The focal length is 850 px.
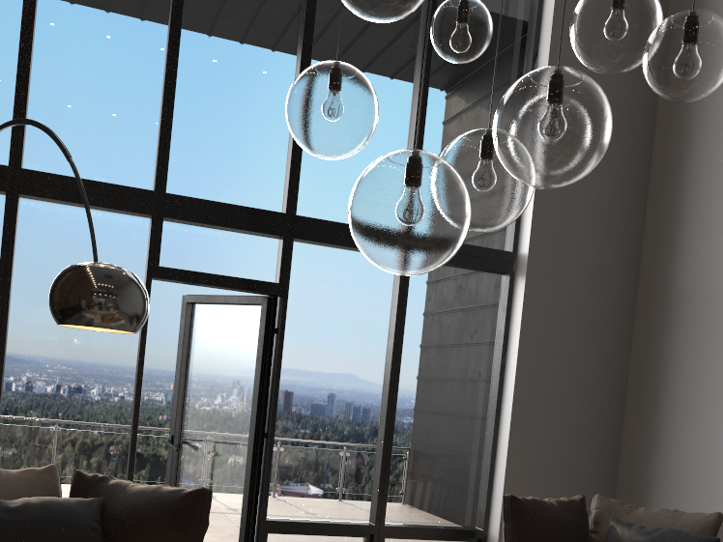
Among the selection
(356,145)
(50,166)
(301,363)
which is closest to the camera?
(356,145)

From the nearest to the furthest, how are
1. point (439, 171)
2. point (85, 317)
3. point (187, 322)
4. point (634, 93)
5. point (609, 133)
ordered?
1. point (439, 171)
2. point (609, 133)
3. point (85, 317)
4. point (187, 322)
5. point (634, 93)

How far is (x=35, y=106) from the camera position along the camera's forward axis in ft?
17.7

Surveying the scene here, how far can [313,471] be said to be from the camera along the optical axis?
18.8 ft

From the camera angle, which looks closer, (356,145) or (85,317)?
(356,145)

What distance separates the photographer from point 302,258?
5.87m

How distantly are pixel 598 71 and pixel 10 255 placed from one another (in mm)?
3992

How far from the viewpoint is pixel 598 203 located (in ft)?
21.0

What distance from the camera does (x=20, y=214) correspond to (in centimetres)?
530

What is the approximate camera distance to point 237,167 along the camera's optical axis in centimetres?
579

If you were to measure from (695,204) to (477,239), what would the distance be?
4.93 feet

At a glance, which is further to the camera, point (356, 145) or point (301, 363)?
point (301, 363)

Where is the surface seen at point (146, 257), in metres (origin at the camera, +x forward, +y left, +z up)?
(5.52, 1.38, 0.08)

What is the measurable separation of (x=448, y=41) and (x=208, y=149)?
3610 mm

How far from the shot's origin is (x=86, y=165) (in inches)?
215

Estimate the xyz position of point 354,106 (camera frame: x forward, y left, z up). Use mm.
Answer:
(2165, 18, 393)

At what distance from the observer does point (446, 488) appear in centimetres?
605

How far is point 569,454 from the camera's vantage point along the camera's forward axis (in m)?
6.11

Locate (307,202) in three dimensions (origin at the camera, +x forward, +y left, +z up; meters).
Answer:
(5.93, 0.37, 0.46)

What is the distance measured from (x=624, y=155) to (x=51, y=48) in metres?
4.01

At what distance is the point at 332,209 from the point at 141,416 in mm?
17314

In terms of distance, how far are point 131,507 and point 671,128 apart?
4.78 metres
